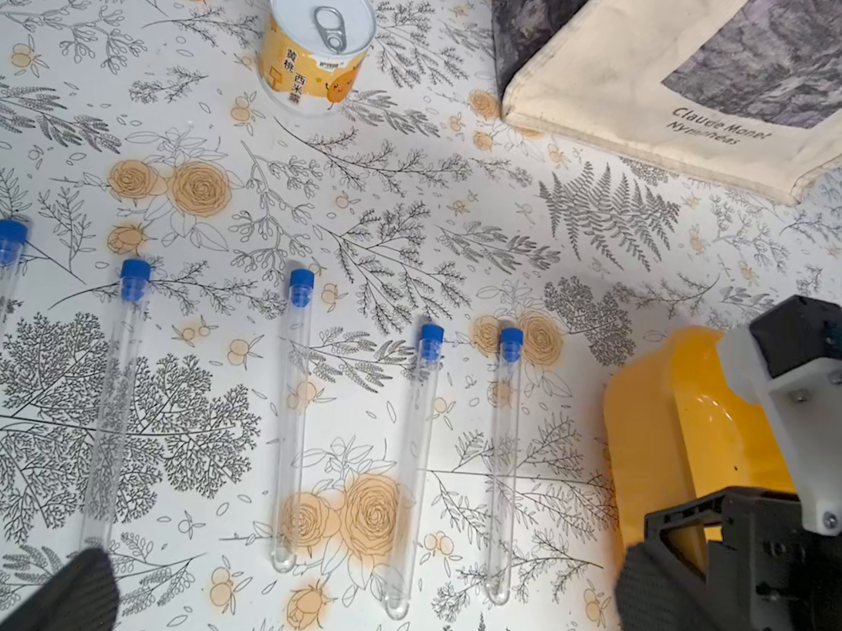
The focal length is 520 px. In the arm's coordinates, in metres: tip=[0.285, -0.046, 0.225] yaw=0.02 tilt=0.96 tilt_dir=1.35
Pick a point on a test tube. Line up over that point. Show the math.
Test tube: at (1, 267)
Spot straight below the gripper: (234, 548)
Gap right in the picture ≈ -0.140 m
Gap up in the picture ≈ 0.132 m
Picture right, in the arm's axes = (cos(yaw), sin(yaw)) = (cos(0.02), sin(0.02)) = (1.000, 0.020)
Picture up, in the arm's axes = (-sin(yaw), cos(yaw)) = (-0.020, 1.000)
Move = gap right × picture right + gap up × picture up = -0.140 × (1.000, 0.020) + 0.132 × (-0.020, 1.000) = (-0.143, 0.129) m
Target = tip + move = (0.285, -0.046) + (-0.143, 0.129) = (0.142, 0.083) m
Distance to move = √((-0.143)² + 0.129²) = 0.193 m
Lined up to begin with (within 0.02 m)? 0.193 ≥ 0.02, so no
